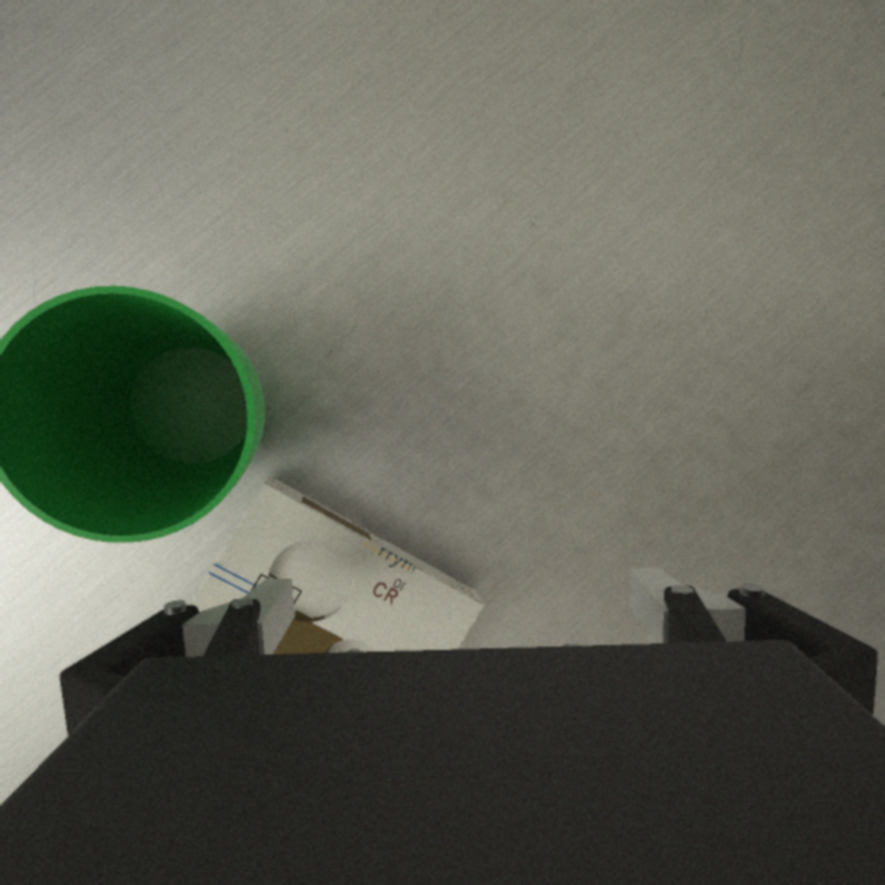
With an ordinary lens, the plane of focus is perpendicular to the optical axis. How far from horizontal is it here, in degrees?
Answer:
About 12 deg.
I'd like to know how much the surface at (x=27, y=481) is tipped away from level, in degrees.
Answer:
About 90 deg.
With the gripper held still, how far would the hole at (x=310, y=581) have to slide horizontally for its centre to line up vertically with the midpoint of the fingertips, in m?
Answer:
About 0.04 metres.
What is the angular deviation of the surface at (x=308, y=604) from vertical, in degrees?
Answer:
About 90 deg.
